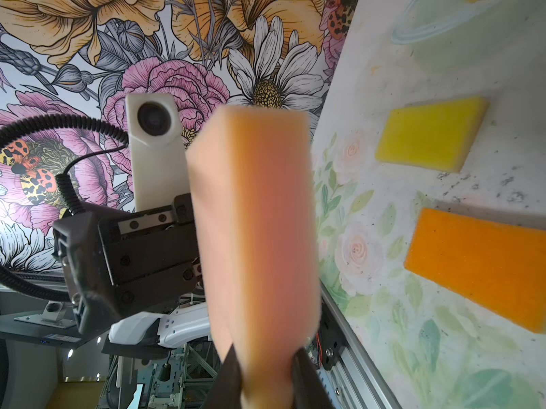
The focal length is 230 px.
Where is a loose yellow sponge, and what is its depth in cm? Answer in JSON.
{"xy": [430, 135], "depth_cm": 26.5}
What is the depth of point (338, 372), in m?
0.369
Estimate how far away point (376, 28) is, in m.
0.416
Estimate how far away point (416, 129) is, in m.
0.283
